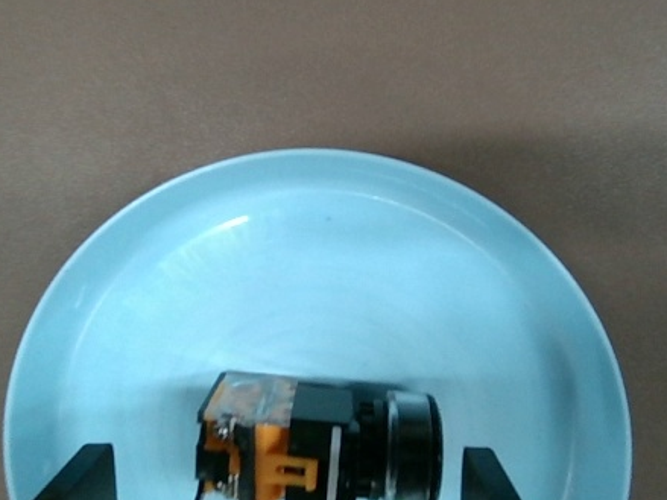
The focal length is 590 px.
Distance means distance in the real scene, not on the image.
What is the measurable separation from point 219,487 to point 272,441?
1.9 cm

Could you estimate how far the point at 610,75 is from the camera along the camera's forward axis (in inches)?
6.98

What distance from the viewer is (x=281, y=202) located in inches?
6.75

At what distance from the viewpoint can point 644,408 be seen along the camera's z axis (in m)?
0.190

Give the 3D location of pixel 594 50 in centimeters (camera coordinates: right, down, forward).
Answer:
(7.8, -5.9, 17.7)

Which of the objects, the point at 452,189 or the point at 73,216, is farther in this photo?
the point at 73,216

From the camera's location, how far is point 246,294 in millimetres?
178

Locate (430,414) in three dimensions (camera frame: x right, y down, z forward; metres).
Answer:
(0.027, 0.046, 0.166)

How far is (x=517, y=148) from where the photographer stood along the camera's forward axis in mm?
180

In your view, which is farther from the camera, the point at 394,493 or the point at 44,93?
the point at 44,93

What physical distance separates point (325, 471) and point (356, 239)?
0.214ft

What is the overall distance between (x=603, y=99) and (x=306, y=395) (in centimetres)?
12.5

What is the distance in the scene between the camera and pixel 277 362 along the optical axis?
0.595ft

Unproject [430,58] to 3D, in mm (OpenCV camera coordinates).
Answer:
(29, -57, 177)

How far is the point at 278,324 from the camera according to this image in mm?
179

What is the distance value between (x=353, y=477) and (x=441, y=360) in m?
0.045

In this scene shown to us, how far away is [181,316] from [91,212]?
0.145 ft

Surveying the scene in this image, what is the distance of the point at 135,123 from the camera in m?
0.181

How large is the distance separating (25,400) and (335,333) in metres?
0.094

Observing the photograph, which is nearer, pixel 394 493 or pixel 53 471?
pixel 394 493

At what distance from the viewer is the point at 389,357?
0.180 meters
